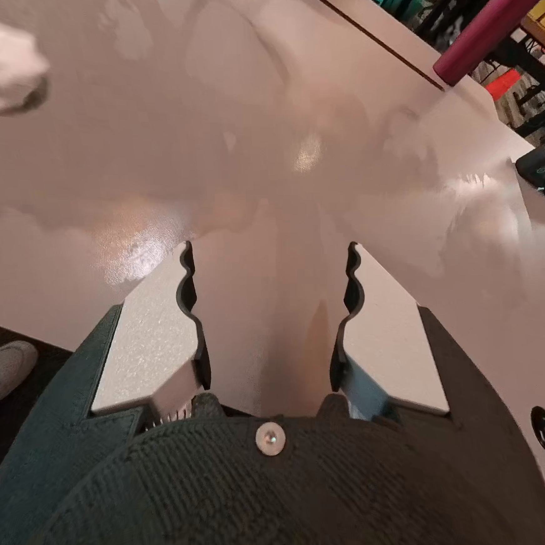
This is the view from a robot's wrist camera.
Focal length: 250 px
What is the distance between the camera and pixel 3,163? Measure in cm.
approximately 13.8 centimetres

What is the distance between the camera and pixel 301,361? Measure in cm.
approximately 16.4 centimetres

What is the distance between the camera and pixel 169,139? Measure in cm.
approximately 18.6 centimetres

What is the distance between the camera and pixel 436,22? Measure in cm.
approximately 155.6 centimetres

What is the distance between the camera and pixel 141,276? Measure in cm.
approximately 14.5 centimetres

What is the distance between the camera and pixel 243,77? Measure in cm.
approximately 24.8 centimetres

